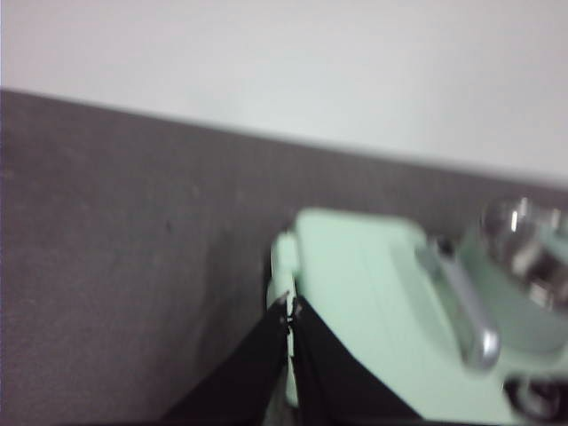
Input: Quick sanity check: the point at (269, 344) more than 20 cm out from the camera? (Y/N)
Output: N
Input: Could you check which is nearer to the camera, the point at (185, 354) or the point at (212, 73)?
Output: The point at (185, 354)
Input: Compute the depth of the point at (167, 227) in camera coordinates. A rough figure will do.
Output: 51 cm
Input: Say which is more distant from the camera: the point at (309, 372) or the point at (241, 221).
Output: The point at (241, 221)
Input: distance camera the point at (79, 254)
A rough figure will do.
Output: 45 cm
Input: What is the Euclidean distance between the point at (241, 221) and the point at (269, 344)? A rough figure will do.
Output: 47 cm
